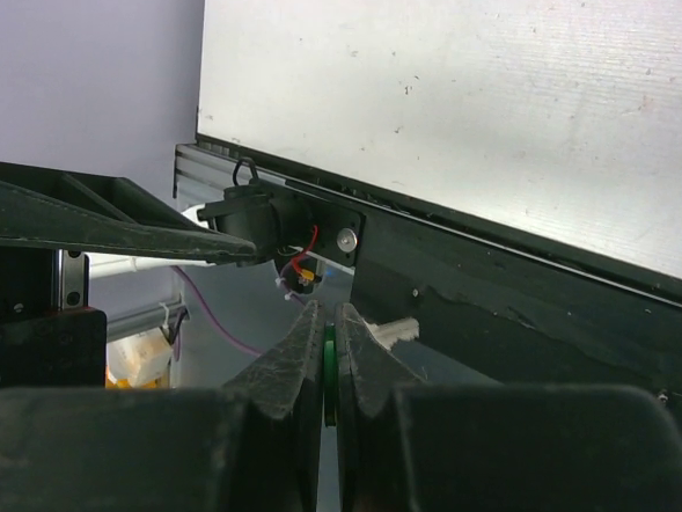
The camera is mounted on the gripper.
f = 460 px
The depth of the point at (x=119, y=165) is 687 mm.
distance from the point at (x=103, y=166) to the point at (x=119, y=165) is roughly 24 mm
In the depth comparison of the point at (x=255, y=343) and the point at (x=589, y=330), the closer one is the point at (x=589, y=330).
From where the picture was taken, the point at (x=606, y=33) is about 363 mm away.
